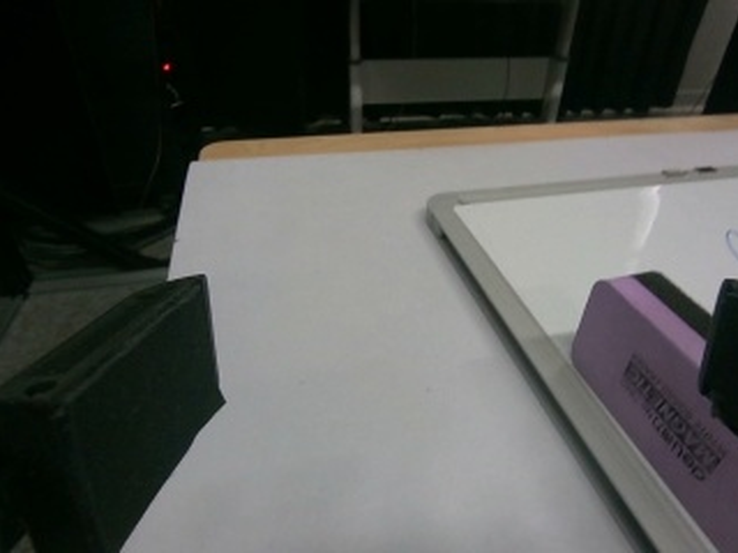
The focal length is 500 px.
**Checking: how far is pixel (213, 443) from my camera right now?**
20.7 cm

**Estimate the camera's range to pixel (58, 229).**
123.3 cm

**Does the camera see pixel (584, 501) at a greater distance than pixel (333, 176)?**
no

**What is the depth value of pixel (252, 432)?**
21.2 cm

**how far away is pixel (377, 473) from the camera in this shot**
19.4 cm

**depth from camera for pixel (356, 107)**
171.4 cm

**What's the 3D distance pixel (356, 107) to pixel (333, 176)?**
139.8 cm

